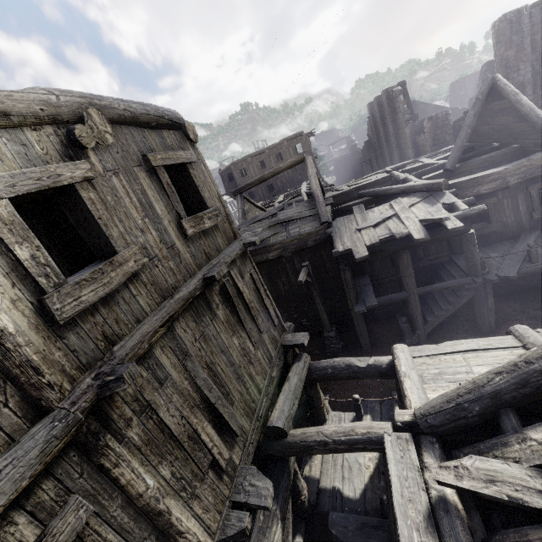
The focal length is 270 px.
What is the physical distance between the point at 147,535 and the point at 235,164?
3246 cm

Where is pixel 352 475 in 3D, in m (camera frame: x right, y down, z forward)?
(1.97, 4.92, 6.52)

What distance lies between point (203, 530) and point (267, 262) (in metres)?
11.2

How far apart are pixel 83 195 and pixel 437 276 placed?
44.5 ft

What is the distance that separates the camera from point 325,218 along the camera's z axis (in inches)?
503

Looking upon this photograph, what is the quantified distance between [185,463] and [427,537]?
9.29ft

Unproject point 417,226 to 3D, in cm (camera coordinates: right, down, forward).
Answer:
(519, -158, 962)

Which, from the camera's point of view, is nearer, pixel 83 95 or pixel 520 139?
pixel 83 95

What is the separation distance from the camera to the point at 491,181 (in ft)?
35.8

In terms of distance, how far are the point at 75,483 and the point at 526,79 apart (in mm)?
27549

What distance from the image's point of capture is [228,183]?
34.4 m

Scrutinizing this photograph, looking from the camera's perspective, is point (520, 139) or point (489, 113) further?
point (489, 113)

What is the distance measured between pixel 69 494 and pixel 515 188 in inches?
602

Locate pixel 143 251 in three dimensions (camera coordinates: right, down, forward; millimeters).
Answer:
(-1781, -266, 3787)

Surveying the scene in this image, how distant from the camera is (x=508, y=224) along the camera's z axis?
11406mm

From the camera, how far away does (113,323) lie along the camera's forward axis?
124 inches

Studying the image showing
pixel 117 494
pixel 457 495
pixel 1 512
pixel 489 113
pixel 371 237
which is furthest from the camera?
pixel 489 113

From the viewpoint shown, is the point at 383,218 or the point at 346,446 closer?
the point at 346,446

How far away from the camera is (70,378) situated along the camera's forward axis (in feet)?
8.70

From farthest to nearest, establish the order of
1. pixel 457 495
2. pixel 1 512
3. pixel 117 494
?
pixel 457 495 > pixel 117 494 > pixel 1 512

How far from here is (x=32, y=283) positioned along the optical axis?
101 inches

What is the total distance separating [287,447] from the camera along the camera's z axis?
4.65 meters

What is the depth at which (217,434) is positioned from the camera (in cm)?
408
